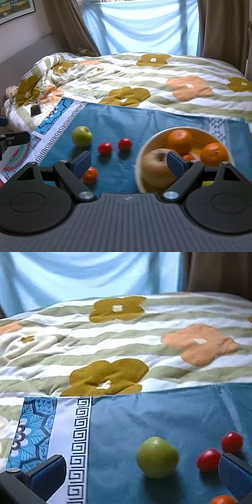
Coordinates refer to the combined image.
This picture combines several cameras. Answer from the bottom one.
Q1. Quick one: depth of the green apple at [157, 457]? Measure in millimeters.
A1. 306 mm.

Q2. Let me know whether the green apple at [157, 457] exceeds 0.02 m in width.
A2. Yep.

